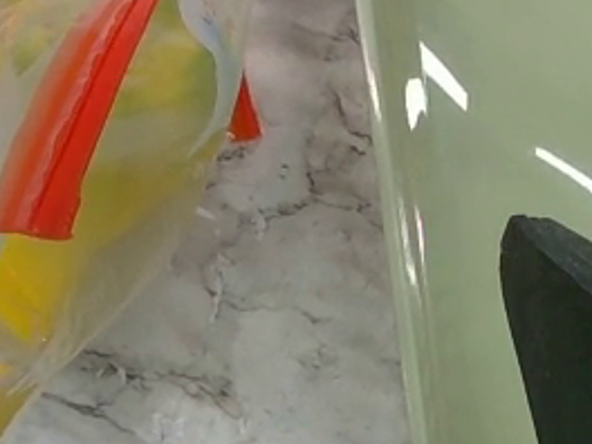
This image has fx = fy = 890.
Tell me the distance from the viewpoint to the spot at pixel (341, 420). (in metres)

0.369 m.

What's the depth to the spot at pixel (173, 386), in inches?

14.9 in.

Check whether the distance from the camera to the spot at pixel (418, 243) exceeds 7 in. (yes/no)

Yes.

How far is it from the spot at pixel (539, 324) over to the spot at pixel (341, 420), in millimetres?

245 mm.

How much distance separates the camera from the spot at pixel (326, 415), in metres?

0.370 m.

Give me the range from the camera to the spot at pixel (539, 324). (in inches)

5.2 in.

